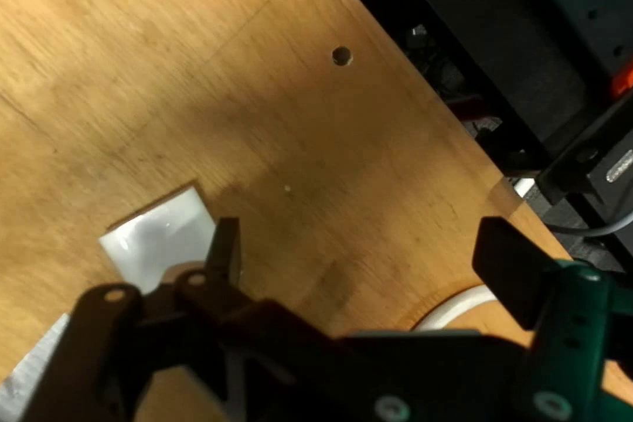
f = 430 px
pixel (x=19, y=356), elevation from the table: 0 centimetres
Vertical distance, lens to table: 20 centimetres
